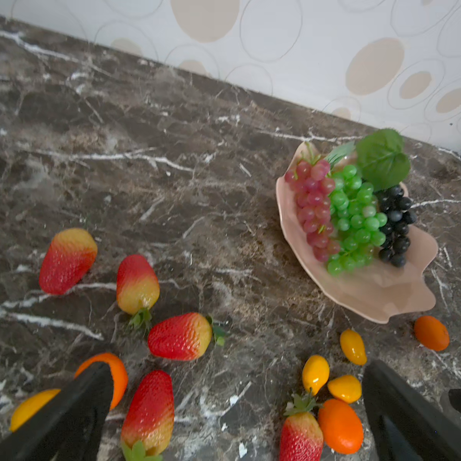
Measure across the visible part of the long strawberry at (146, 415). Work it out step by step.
Physical span ≈ 3.8 cm
Opposite edges: (127, 412), (174, 420)
Span in the image = √((174 - 127)² + (420 - 412)²) = 48 px
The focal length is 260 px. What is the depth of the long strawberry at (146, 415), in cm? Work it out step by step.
Distance from the camera = focal length · physical span / span in the image = 260 · 3.8 / 48 = 20.6 cm
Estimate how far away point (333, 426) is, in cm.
25.7
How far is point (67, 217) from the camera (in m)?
0.283
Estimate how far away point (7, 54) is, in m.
0.347
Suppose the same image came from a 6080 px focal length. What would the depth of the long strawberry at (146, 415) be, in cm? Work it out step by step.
Distance from the camera = focal length · physical span / span in the image = 6080 · 3.8 / 48 = 481.3 cm
